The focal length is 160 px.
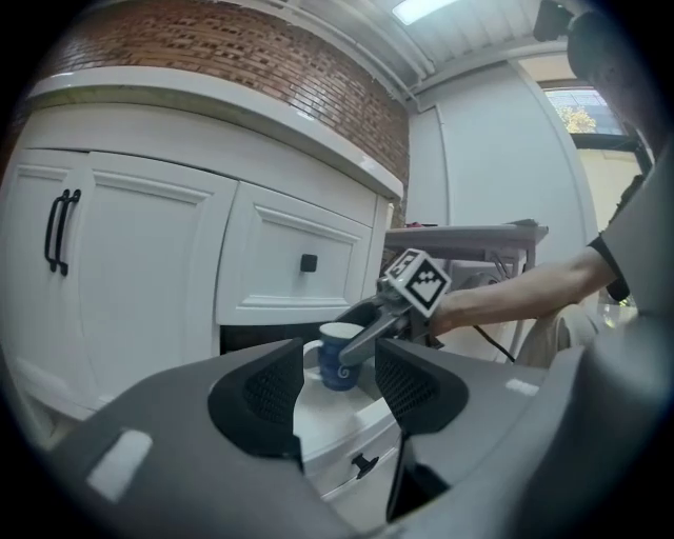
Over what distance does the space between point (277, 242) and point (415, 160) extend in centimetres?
207.8

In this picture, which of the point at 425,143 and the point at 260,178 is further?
the point at 425,143

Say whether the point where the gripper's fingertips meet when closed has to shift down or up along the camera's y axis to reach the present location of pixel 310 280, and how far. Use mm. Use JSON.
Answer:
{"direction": "up", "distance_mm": 29}

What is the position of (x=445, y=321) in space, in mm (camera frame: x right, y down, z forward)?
(173, 87, 220)

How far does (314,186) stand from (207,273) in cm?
23.1

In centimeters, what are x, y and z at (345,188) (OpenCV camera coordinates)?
(1.6, -17.0, 32.2)

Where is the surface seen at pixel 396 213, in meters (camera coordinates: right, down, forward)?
(0.575, -0.538, 1.475)

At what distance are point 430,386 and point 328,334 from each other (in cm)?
17.0

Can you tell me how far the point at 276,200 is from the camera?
0.24 meters

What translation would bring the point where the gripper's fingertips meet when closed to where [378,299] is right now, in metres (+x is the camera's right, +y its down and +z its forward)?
(0.062, 0.003, 0.160)

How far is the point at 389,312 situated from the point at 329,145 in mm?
297

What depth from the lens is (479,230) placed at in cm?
40.8

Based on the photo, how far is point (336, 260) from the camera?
0.33 m

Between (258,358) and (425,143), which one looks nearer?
(258,358)

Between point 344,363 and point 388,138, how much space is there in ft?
6.26

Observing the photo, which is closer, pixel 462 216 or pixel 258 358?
pixel 258 358

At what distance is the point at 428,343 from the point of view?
0.722 ft

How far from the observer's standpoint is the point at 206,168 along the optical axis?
0.568ft

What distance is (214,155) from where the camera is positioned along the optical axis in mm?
174

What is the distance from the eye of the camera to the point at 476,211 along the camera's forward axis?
1.10 meters

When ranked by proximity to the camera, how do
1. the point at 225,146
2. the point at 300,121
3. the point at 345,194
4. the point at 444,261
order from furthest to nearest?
1. the point at 444,261
2. the point at 345,194
3. the point at 300,121
4. the point at 225,146

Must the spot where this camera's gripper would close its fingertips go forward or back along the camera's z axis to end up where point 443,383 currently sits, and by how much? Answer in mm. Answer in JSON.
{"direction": "back", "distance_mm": 66}

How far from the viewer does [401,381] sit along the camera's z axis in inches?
2.61

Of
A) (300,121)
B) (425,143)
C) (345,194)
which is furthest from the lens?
(425,143)

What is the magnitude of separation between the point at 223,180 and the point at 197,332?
0.759 feet

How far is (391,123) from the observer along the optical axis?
135.5 centimetres

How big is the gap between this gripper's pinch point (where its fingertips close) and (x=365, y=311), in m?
0.18
